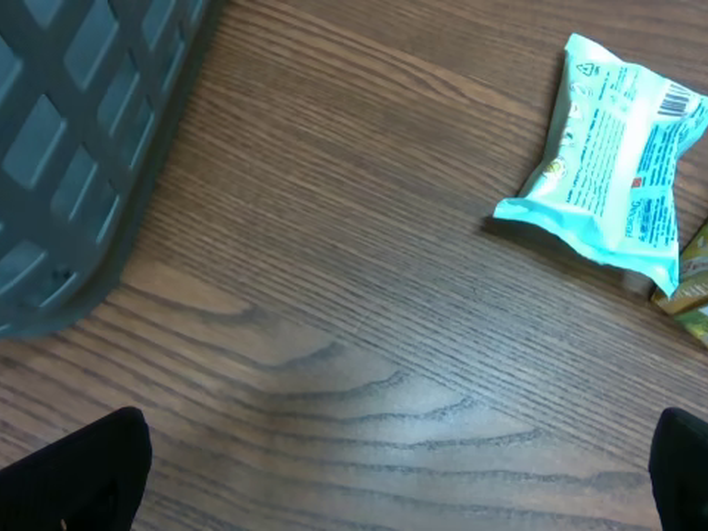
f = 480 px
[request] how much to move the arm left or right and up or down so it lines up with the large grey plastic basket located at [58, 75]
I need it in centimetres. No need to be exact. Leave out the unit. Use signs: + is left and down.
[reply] (9, -6)
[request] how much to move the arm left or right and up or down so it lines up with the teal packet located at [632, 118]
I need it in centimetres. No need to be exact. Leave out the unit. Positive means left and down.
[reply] (-12, -3)
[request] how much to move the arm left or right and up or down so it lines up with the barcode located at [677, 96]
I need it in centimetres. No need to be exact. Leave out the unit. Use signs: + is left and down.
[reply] (-14, -4)
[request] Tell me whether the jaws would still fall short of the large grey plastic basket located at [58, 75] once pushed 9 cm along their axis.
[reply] no
